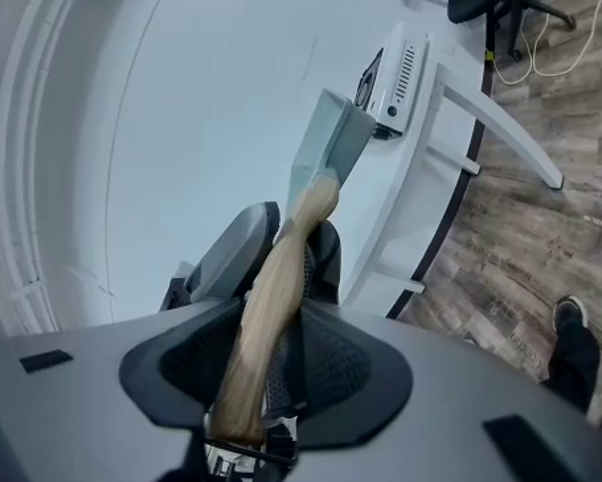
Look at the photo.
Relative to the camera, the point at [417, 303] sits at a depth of 1.253 m.
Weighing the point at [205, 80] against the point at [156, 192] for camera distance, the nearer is the point at [205, 80].
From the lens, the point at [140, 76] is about 0.725 m away.
